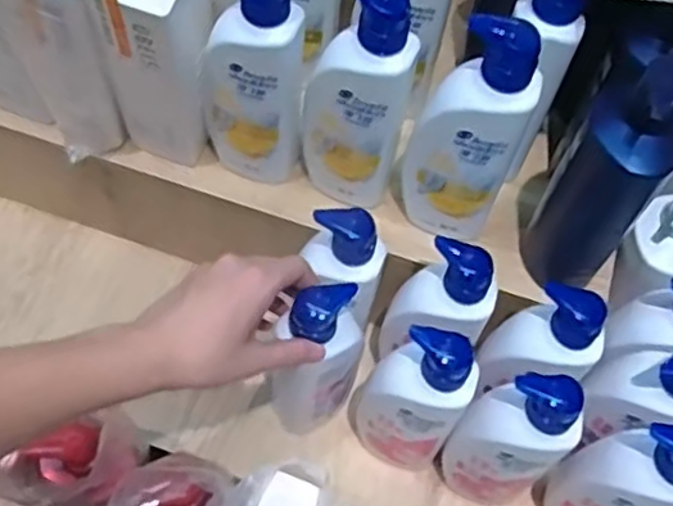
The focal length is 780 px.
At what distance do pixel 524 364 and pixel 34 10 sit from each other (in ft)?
1.546

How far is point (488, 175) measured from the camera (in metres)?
0.611

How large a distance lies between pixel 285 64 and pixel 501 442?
331 mm

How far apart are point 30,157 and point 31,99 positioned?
0.330 feet

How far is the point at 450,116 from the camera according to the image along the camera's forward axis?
22.48 inches

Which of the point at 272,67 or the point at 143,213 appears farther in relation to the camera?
the point at 143,213

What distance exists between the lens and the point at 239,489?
60.0 centimetres

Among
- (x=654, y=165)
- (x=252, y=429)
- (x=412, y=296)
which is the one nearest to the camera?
(x=654, y=165)

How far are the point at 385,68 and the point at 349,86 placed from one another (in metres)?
0.033

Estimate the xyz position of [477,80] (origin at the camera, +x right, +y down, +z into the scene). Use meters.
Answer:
(0.100, -0.123, 0.561)

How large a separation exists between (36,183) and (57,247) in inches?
2.83

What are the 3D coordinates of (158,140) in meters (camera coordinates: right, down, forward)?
(-0.155, -0.098, 0.676)

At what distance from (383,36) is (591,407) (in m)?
0.349

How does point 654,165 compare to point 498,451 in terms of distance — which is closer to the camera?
point 654,165

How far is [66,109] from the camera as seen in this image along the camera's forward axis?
2.210 ft

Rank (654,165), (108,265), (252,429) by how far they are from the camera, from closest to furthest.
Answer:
(654,165) → (252,429) → (108,265)

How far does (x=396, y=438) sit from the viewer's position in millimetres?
666

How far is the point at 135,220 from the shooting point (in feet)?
2.525

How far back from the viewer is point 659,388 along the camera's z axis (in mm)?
604

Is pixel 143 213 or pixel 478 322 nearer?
pixel 478 322

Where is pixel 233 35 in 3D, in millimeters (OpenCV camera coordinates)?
(-76, -161, 574)

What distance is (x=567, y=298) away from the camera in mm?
601

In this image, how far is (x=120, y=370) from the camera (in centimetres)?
46.9
